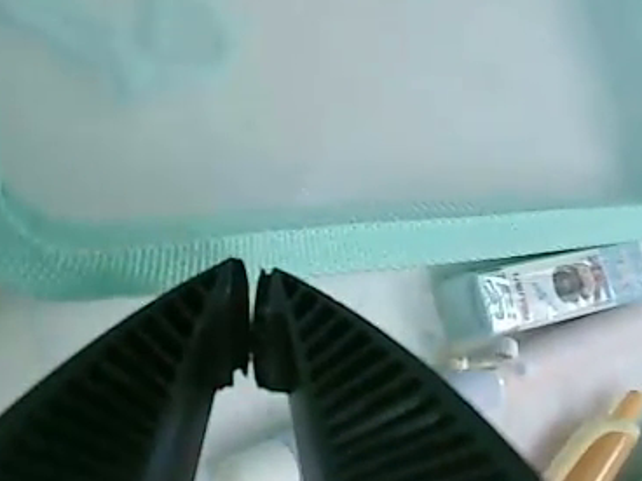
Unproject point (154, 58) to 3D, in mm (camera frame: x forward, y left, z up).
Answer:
(171, 37, 40)

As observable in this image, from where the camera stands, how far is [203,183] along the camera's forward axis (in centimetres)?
17.1

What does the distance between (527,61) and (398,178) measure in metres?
0.063

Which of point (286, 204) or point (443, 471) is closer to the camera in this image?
point (443, 471)

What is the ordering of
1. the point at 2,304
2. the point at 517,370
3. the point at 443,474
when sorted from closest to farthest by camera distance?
the point at 443,474
the point at 2,304
the point at 517,370

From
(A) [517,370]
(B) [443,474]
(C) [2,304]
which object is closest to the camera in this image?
(B) [443,474]

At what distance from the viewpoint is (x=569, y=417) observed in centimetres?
20.9

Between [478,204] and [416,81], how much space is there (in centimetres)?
3.7

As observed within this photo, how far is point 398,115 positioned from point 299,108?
0.029 m

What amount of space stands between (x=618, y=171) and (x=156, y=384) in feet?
0.585

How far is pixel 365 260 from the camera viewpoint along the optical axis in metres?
0.157

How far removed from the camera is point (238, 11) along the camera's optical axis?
184mm

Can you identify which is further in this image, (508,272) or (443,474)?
(508,272)

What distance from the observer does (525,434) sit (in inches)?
7.92

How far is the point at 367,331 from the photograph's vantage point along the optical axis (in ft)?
0.366

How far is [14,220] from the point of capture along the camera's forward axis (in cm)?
12.3

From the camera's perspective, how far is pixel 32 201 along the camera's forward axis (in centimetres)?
15.3

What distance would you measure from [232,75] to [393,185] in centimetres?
4.9

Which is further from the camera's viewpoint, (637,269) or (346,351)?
(637,269)

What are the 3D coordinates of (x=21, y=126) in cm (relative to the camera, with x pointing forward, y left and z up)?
(15.4, 6.0, 2.3)

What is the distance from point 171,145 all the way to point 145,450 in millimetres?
90

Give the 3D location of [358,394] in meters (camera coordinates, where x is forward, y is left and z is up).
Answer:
(0.100, -0.005, -0.019)

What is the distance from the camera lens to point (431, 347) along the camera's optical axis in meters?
0.192
